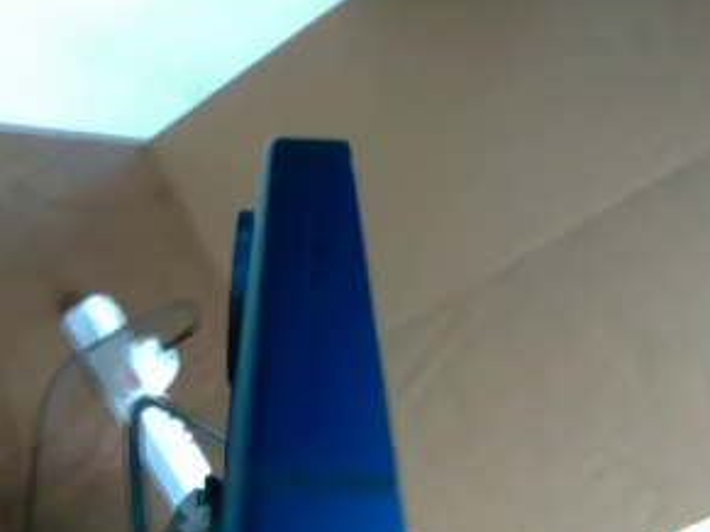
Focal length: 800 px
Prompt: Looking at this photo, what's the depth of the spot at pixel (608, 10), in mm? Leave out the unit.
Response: 987

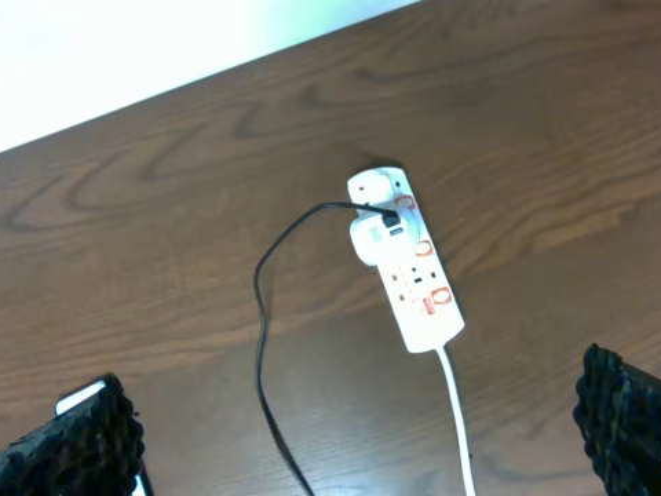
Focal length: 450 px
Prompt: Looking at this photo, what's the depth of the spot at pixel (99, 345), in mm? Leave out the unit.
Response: 537

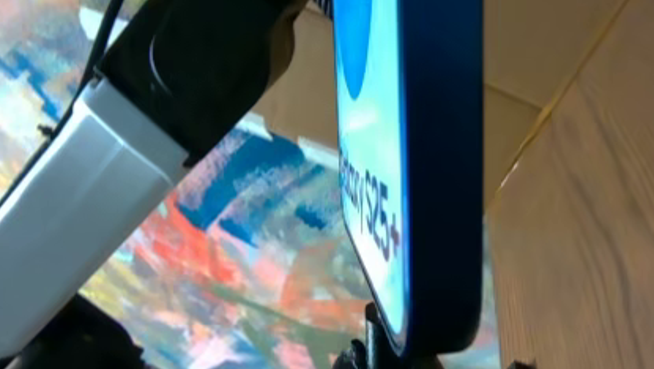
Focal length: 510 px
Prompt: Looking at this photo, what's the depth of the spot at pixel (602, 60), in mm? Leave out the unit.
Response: 628

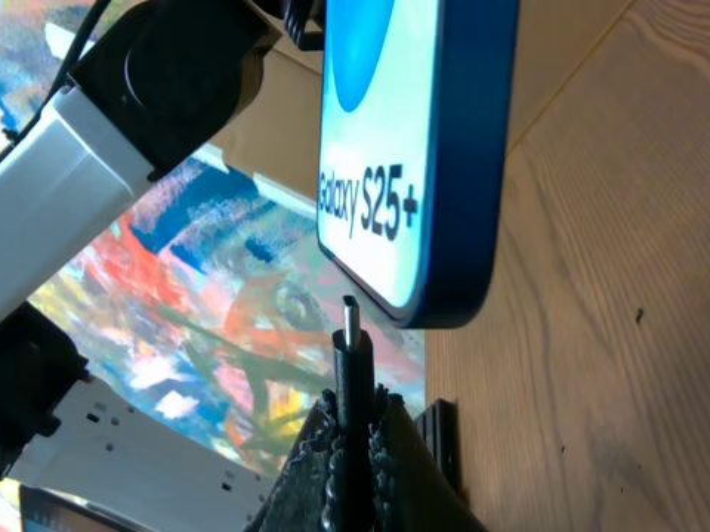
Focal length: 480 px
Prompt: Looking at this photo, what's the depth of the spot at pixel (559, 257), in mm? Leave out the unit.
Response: 498

